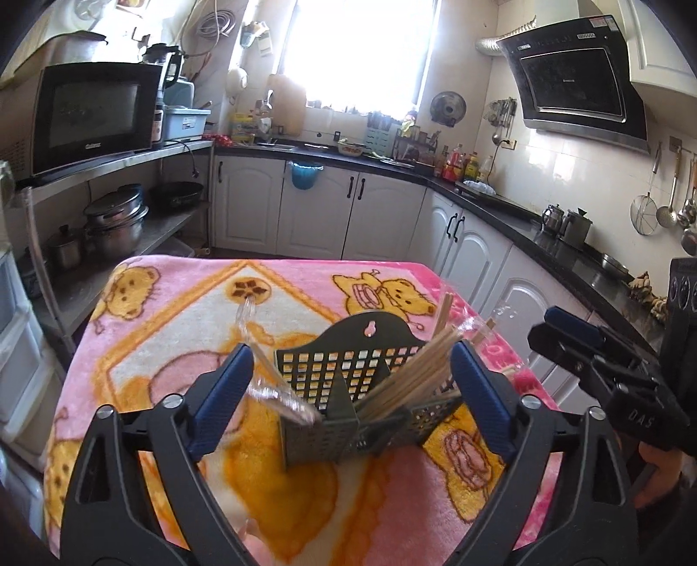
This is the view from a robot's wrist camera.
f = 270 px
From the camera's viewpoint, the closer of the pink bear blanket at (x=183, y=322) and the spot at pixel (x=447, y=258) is the pink bear blanket at (x=183, y=322).
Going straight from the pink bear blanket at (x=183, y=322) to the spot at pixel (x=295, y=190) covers 46.9 inches.
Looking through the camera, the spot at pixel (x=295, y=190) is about 56.2 inches away.
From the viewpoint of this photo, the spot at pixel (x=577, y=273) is 20.0 inches away.
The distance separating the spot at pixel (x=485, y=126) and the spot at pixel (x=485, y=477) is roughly 87.5 inches.
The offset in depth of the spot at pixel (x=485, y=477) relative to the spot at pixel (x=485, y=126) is -56.2 inches.
